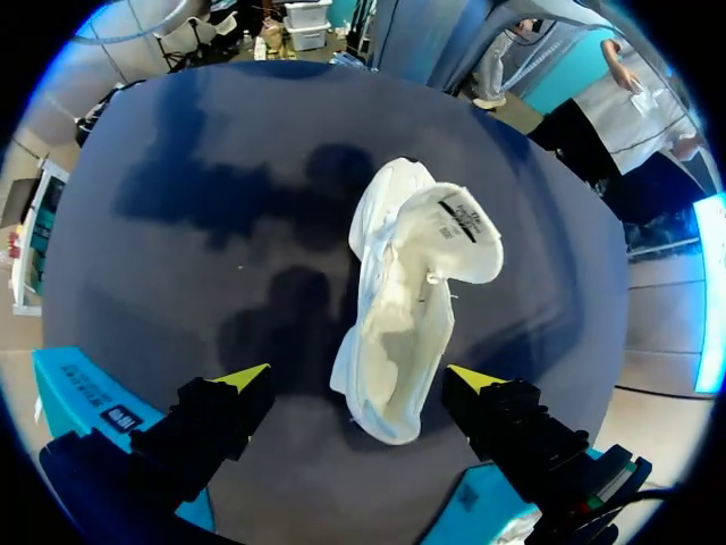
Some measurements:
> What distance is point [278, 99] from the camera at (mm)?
About 287mm.
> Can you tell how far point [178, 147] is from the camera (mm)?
About 259mm from the camera.
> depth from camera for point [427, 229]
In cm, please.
Approximately 16.7cm.
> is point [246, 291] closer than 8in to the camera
no
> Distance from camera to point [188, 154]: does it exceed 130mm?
yes
